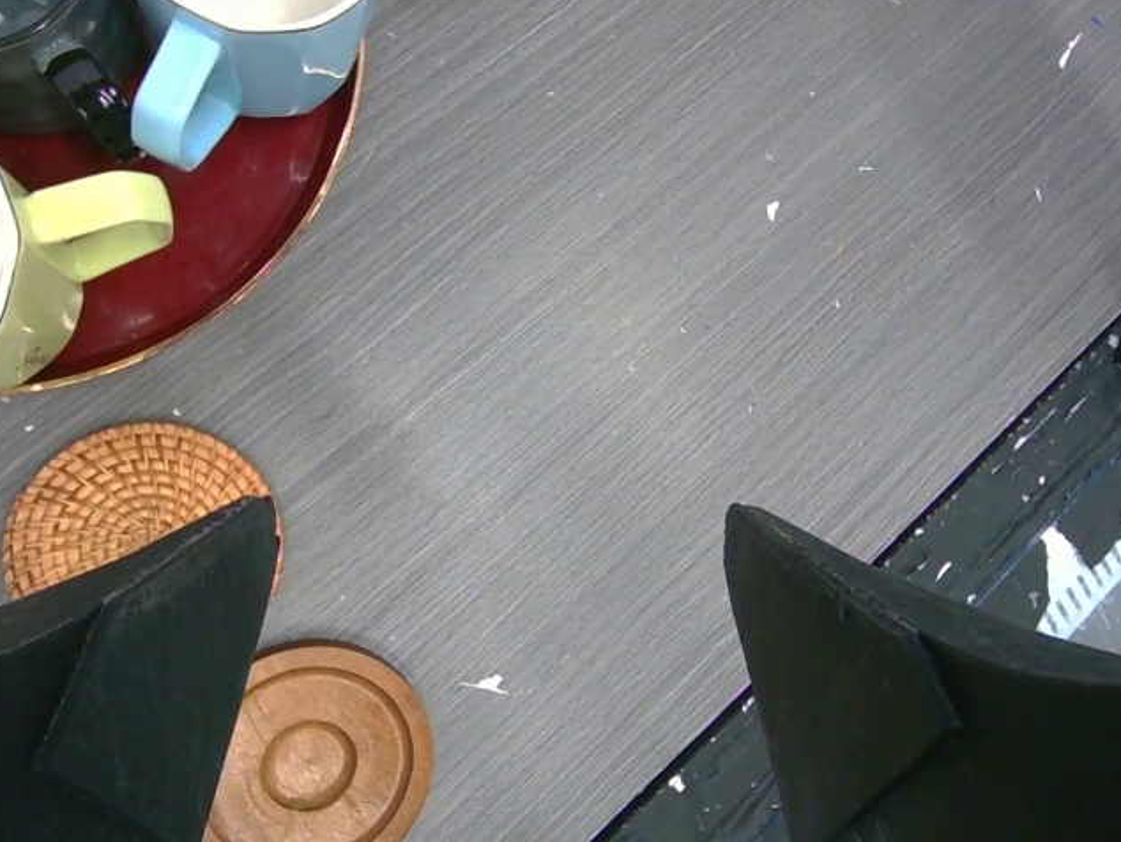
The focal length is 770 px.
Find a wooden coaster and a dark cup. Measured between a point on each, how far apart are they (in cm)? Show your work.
Wooden coaster: at (138, 478), depth ~ 31.5 cm
Dark cup: at (29, 55), depth ~ 23.0 cm
Offset across the image ~ 13.5 cm
Depth offset = 31.5 - 23.0 = 8.5 cm
Distance = sqrt(offset across the image**2 + depth offset**2) = sqrt(13.5**2 + 8.5**2) = 16.0 cm
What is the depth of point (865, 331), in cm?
41.9
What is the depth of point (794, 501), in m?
0.410
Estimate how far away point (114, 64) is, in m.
0.273
